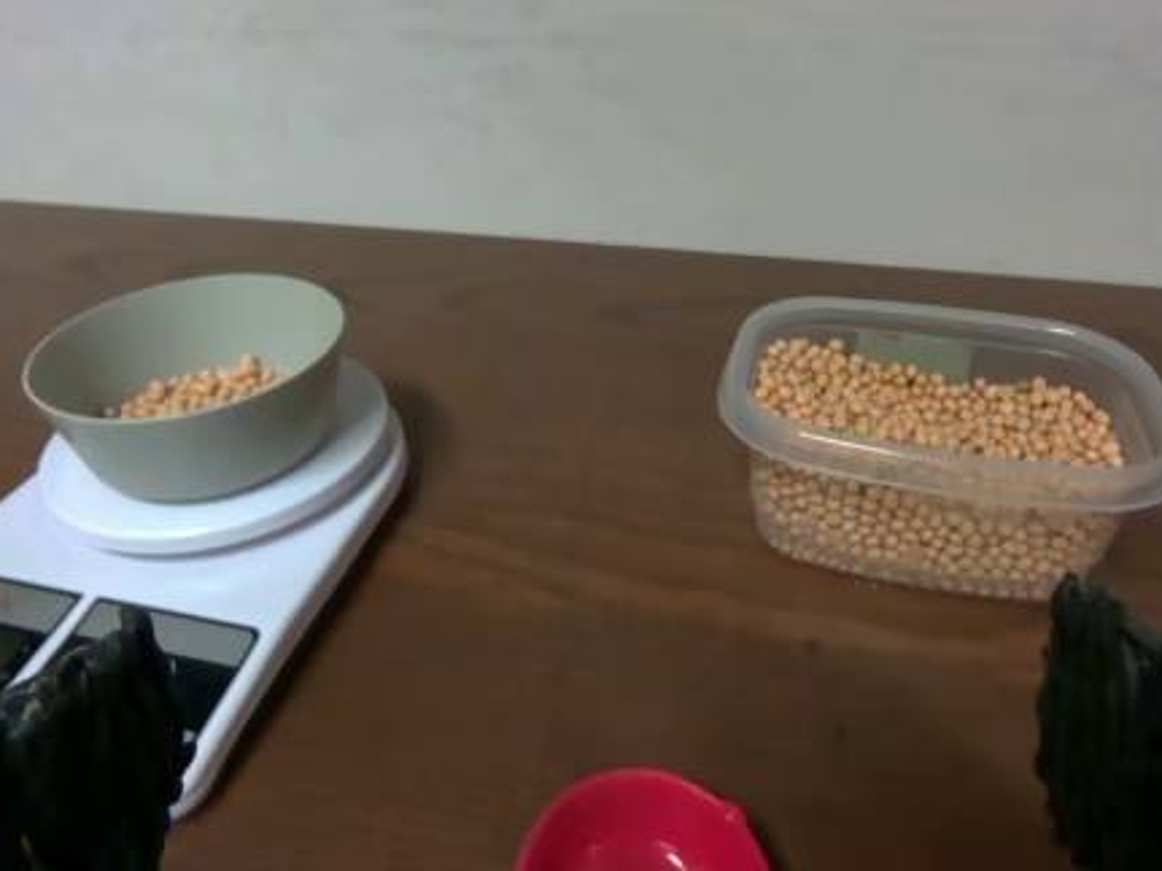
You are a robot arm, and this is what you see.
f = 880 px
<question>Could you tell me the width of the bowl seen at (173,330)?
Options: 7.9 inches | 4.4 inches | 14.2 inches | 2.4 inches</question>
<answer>4.4 inches</answer>
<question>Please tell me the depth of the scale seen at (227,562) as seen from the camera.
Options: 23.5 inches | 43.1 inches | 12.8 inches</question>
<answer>12.8 inches</answer>
